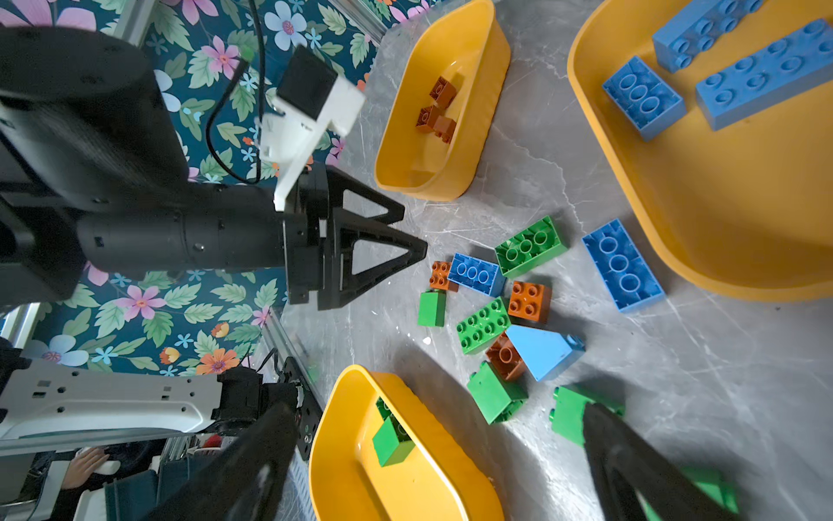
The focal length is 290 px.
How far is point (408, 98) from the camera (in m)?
0.451
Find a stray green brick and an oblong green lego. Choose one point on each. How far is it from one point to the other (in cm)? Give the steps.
Stray green brick: pixel (536, 245), depth ≈ 28.4 cm
Oblong green lego: pixel (481, 328), depth ≈ 29.9 cm
Difference across the image ≈ 9.4 cm
Depth difference = 29.9 - 28.4 = 1.5 cm
Total distance = sqrt(difference across the image^2 + depth difference^2) = sqrt(9.4^2 + 1.5^2) = 9.5 cm
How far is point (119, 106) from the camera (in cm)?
13.7
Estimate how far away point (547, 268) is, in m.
0.288
